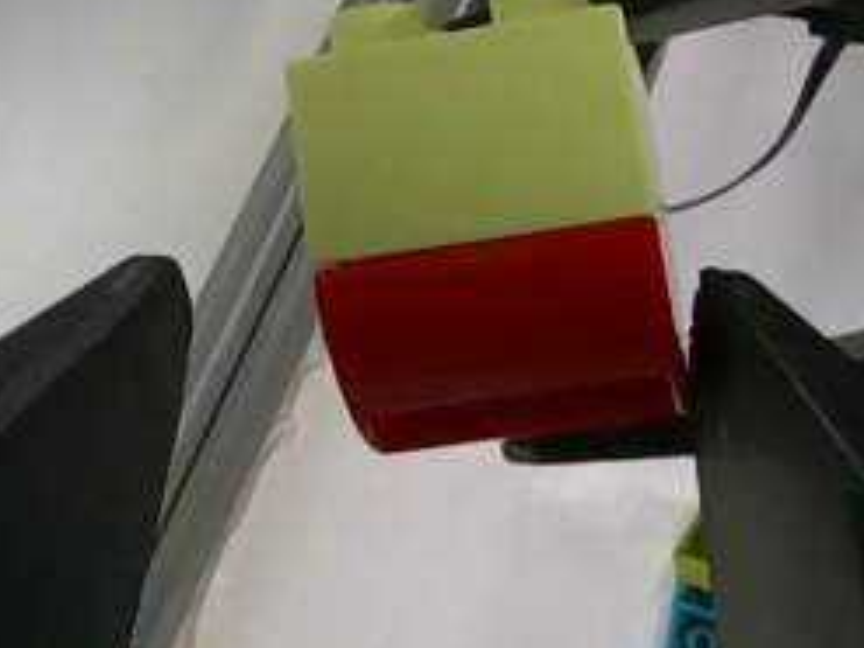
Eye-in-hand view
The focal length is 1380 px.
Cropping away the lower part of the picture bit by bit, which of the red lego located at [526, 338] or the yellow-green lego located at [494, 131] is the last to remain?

the yellow-green lego

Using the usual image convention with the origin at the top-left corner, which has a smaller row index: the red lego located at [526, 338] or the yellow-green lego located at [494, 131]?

the yellow-green lego

